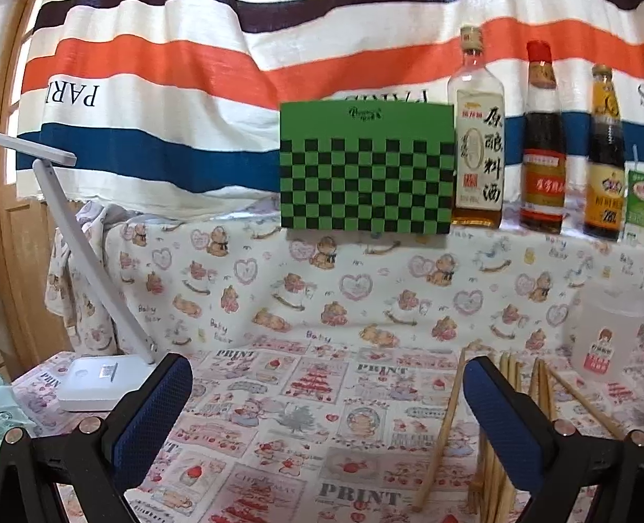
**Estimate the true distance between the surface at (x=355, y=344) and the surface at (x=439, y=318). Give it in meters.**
0.105m.

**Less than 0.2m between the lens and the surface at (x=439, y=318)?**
No.

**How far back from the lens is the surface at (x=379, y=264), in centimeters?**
34.2cm.

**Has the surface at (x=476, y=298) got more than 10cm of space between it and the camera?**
Yes.

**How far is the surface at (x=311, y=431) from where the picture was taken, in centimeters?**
23.4cm.

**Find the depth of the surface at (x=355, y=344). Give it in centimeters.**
37.5cm.

